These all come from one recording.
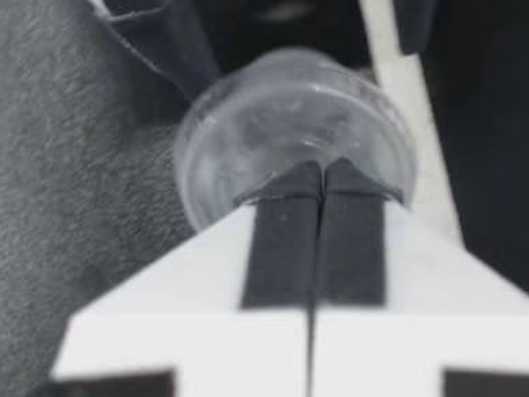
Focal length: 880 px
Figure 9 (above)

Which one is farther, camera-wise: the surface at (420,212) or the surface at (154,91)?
I think the surface at (154,91).
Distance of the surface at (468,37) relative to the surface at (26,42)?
That's roughly 113 mm.
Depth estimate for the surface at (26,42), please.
Close to 229 mm.
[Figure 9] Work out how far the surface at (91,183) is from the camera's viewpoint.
That's 215 mm.
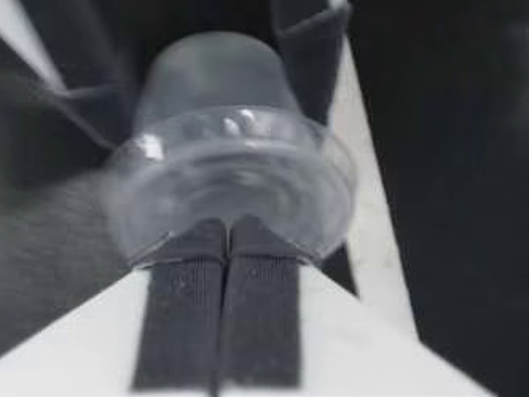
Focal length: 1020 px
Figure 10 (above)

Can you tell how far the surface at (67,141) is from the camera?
Around 221 mm.
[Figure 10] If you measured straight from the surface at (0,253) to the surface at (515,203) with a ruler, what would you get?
Approximately 108 mm.
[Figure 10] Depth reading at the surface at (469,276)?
Its depth is about 195 mm.
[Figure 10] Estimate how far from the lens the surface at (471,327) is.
I'd say 192 mm.
